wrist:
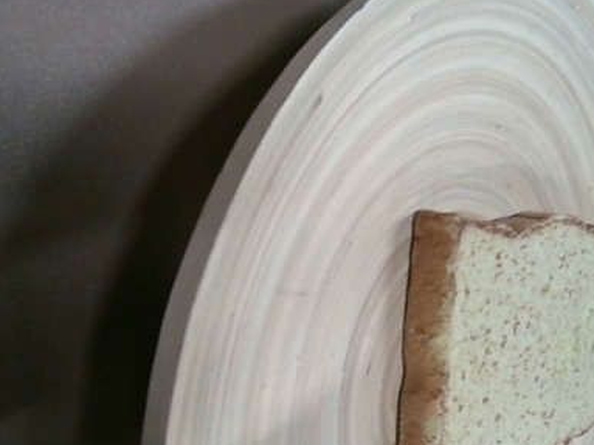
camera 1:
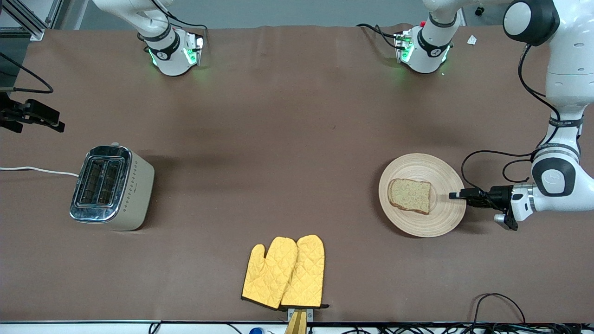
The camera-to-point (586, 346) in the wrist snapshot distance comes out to 27.1 cm.
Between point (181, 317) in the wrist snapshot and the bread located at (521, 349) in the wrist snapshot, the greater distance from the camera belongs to the bread located at (521, 349) in the wrist snapshot.
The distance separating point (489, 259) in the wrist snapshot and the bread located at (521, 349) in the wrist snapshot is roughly 4.8 cm.
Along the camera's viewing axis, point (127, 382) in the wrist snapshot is 15.8 cm out.
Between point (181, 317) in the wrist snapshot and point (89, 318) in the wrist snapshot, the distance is 4.3 cm.
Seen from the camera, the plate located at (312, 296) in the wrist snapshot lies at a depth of 17.1 cm.
